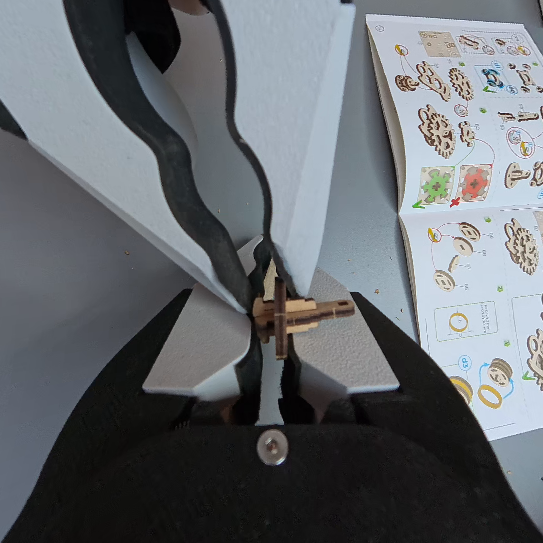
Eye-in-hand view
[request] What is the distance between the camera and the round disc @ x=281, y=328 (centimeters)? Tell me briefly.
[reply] About 7 centimeters from the camera.
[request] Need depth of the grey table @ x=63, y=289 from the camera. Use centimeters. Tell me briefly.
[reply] Maybe 15 centimeters.
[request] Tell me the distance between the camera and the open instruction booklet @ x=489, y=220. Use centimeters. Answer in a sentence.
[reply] The open instruction booklet @ x=489, y=220 sits about 18 centimeters away.
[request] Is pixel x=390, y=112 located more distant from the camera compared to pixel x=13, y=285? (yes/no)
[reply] Yes.
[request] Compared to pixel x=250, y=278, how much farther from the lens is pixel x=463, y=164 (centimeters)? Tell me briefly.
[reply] Approximately 7 centimeters.
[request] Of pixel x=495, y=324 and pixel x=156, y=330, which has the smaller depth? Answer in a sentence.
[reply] It's pixel x=156, y=330.
